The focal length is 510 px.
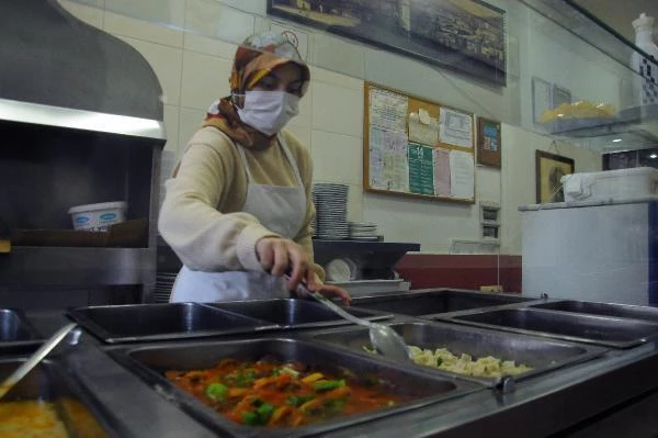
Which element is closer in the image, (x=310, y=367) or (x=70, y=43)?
(x=310, y=367)

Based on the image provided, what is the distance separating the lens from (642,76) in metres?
2.14

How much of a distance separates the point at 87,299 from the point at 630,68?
2672 millimetres

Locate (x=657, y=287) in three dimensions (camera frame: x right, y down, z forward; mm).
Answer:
(1571, 325, 2434)

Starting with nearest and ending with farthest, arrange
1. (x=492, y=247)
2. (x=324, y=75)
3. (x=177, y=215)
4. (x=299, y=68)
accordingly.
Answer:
(x=177, y=215) < (x=299, y=68) < (x=324, y=75) < (x=492, y=247)

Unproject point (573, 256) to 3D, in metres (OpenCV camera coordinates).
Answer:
(1.39, 0.21, 2.89)

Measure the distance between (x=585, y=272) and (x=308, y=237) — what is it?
5.39ft

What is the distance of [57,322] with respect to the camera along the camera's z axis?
119 centimetres

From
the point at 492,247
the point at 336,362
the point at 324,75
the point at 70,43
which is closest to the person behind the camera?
the point at 336,362

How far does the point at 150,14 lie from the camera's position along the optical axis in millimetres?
1122

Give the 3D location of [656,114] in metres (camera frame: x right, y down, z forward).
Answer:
(1.50, -0.48, 2.32)

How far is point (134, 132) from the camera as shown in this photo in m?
2.43

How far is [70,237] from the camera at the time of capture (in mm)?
2293

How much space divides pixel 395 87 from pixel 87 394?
132 cm

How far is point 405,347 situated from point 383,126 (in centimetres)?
320

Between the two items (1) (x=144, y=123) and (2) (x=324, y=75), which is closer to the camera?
(1) (x=144, y=123)

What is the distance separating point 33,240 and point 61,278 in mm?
200

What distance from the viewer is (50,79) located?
240 cm

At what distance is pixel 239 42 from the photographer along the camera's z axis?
4.31ft

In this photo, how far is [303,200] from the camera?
2105 millimetres

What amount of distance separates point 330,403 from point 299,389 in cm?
9

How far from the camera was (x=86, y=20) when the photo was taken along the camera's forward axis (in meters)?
2.69

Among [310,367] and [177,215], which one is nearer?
[310,367]
